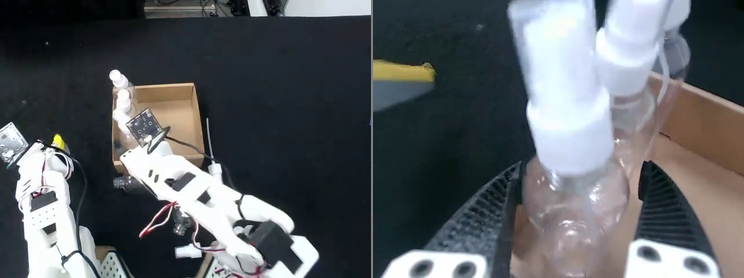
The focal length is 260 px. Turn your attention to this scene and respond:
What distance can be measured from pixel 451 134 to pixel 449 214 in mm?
68

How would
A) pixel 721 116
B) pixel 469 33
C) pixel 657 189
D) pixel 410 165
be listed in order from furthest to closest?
pixel 469 33 > pixel 410 165 > pixel 721 116 > pixel 657 189

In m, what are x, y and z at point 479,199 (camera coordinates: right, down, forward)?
(-0.030, 0.025, 0.105)

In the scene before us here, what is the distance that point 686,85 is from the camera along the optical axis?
0.172 metres

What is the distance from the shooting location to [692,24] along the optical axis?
29.5cm

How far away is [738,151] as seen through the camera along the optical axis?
0.177 meters

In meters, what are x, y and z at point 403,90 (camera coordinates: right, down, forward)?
(-0.086, -0.026, 0.150)

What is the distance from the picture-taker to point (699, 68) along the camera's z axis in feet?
0.839

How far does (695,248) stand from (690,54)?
24.2 centimetres

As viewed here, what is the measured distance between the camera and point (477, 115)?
0.232 m

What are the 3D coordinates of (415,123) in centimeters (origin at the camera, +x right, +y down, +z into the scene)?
(-12.2, -1.2, 23.1)

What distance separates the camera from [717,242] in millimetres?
168

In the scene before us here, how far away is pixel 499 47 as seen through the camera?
0.920ft

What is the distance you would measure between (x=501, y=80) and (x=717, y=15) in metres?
0.258

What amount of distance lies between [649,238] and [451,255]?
0.060m

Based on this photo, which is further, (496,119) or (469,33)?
(469,33)

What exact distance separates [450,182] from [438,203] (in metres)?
0.017

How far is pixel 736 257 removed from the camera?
16.3 cm

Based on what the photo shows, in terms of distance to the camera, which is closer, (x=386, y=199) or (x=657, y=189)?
(x=657, y=189)

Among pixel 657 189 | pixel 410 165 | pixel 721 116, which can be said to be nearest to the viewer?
pixel 657 189

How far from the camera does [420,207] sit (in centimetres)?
19.0

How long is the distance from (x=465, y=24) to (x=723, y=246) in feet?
1.060

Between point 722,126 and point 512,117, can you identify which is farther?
point 512,117
